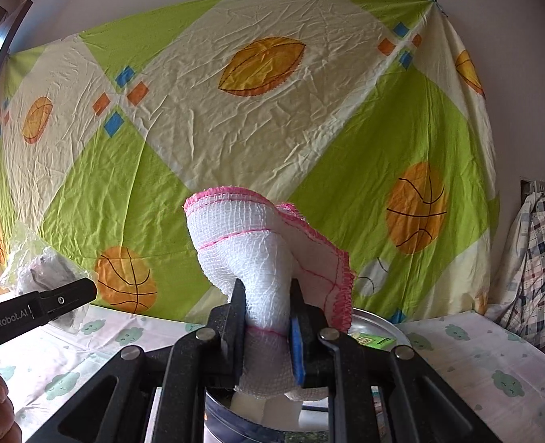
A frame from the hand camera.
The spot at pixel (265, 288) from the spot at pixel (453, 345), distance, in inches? 16.0 in.
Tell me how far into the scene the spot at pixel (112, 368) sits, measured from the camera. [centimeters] 5.4 cm.
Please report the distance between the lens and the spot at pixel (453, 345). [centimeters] 29.1 cm.
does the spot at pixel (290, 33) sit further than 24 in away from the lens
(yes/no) No.
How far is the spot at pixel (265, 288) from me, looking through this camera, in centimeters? 9.6 cm.
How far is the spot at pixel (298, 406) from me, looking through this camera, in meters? 0.218 m.
